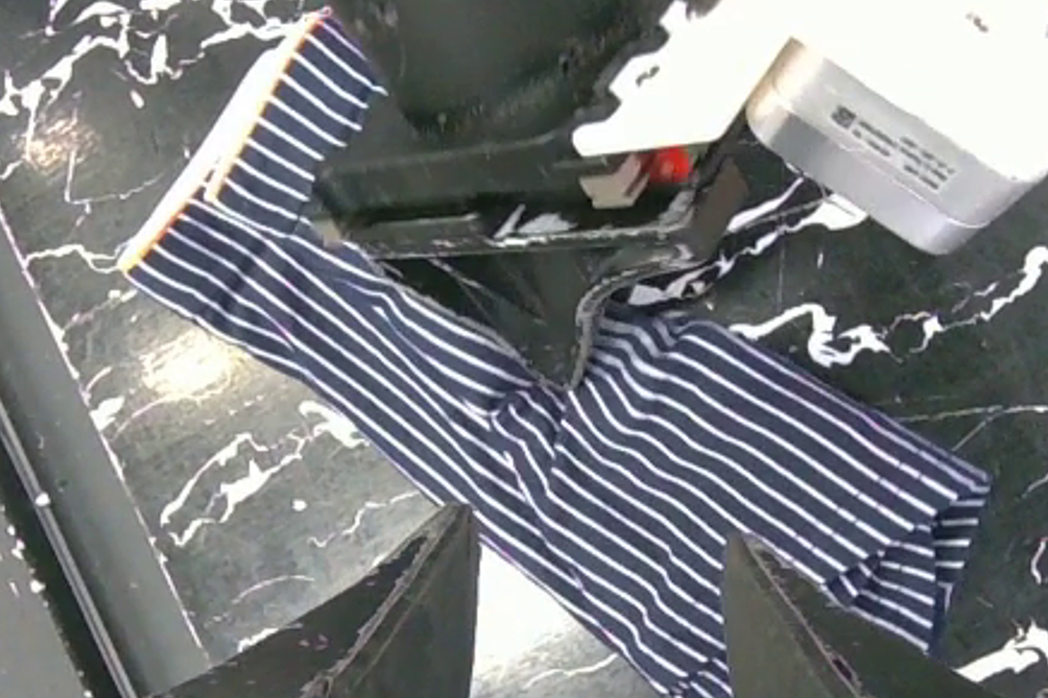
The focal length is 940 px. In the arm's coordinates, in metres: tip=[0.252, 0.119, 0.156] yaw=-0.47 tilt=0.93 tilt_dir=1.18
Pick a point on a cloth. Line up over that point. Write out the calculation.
Cloth: pixel (610, 488)
Going straight down, the gripper lands at: (645, 522)
Offset right in the image ~ -0.011 m
Offset up in the image ~ 0.010 m
Image right, in the arm's axes = (cos(yaw), sin(yaw)) = (cos(-0.47), sin(-0.47)) = (0.892, -0.453)
Image up, in the arm's axes = (-sin(yaw), cos(yaw)) = (0.453, 0.892)
Move = offset right * image right + offset up * image up = -0.011 * (0.892, -0.453) + 0.010 * (0.453, 0.892) = (-0.005, 0.014) m
Target = tip + move = (0.252, 0.119) + (-0.005, 0.014) = (0.247, 0.133) m
Length of the move = sqrt((-0.005)**2 + 0.014**2) = 0.015 m
Lined up before moving (within 0.02 m)? 0.015 < 0.02, so yes
